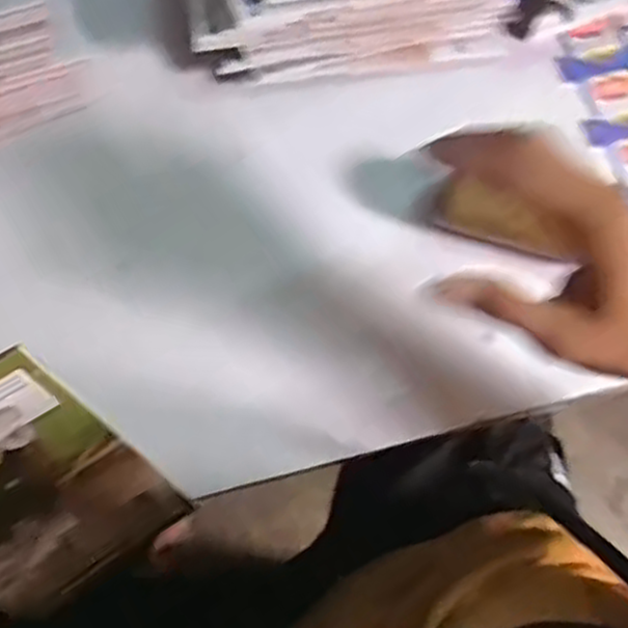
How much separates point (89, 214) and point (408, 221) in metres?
0.20

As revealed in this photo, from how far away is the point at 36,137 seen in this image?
1.595ft

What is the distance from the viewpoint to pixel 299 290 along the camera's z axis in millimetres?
507

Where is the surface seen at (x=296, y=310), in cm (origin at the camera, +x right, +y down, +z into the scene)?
(-1.2, -0.2, 50.5)

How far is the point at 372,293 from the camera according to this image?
20.02 inches

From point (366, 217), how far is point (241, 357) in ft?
0.39

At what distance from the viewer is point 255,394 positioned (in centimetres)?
49.5

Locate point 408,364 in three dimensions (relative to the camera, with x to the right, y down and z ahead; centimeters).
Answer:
(5.7, 3.1, 50.4)

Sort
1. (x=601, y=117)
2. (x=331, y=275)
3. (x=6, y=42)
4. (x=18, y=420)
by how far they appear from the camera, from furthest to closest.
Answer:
1. (x=601, y=117)
2. (x=331, y=275)
3. (x=6, y=42)
4. (x=18, y=420)

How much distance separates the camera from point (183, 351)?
19.47 inches

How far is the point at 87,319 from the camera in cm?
48.6

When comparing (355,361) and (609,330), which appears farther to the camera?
(355,361)

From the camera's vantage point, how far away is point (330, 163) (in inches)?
20.45

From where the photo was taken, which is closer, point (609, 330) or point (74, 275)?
point (609, 330)

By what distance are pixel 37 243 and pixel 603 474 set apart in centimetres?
107.0

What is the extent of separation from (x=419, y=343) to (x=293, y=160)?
140mm

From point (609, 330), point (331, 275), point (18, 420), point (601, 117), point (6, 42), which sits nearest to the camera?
point (18, 420)

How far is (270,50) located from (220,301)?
0.16m

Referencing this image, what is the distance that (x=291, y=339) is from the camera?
502mm

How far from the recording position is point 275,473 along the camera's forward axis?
483 mm

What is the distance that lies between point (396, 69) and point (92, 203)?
8.65 inches

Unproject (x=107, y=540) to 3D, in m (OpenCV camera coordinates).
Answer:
(-0.098, 0.107, 0.374)

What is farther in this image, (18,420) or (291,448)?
(291,448)
